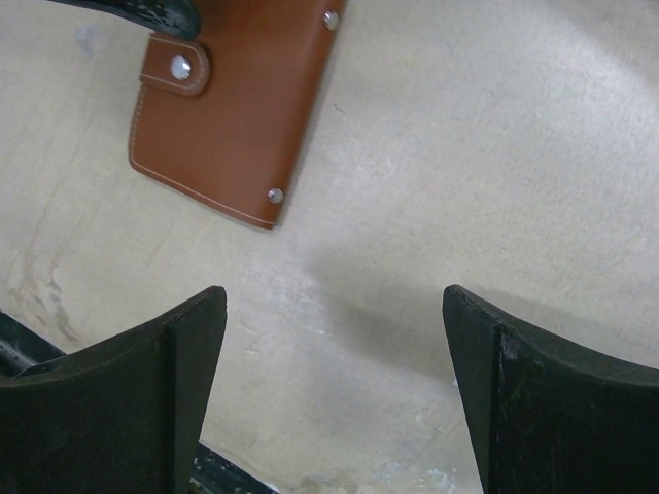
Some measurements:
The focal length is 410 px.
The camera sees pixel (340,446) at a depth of 186 millimeters.
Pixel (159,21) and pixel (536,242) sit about 160 millimeters from each other.
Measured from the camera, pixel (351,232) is 174 millimeters away.
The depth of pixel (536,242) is 149 millimeters.
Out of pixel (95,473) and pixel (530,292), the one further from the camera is pixel (530,292).
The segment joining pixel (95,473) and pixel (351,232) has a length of 123 millimeters.
